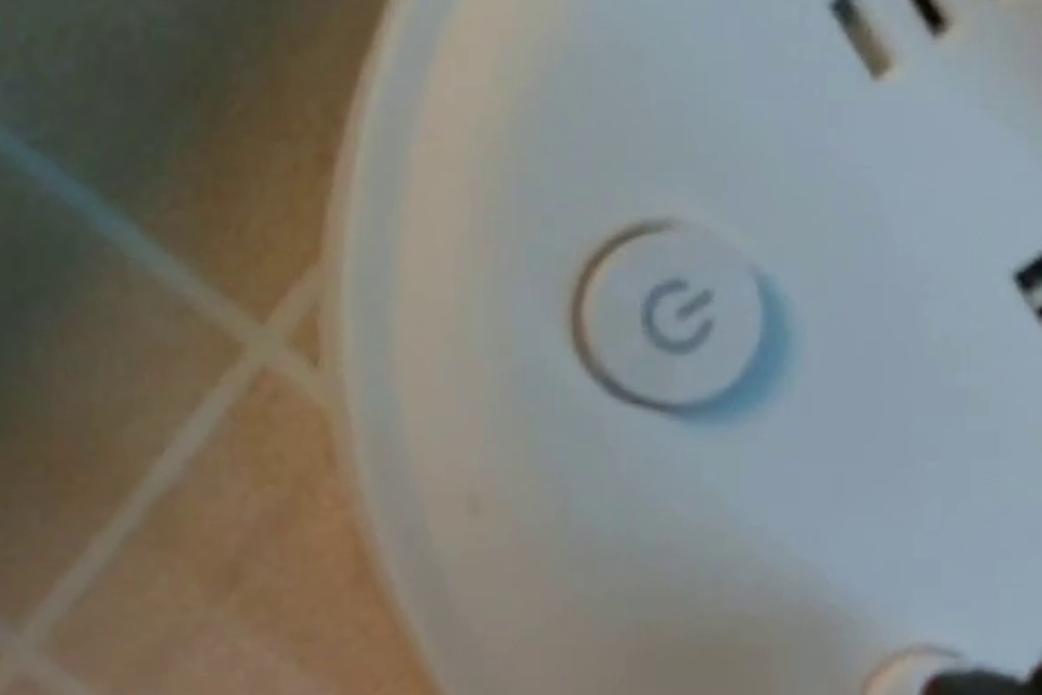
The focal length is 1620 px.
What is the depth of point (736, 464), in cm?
13.5
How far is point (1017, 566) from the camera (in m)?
0.137
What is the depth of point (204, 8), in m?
0.158
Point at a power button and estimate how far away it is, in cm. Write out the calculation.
Pixel: (677, 319)
Endpoints: (584, 281), (757, 353)
Size in pixels = √((757 - 584)² + (353 - 281)²) = 187 px
Physical size ≈ 1.6 cm
Distance = focal length · physical size / size in pixels = 1620 · 1.6 / 187 = 13.9 cm
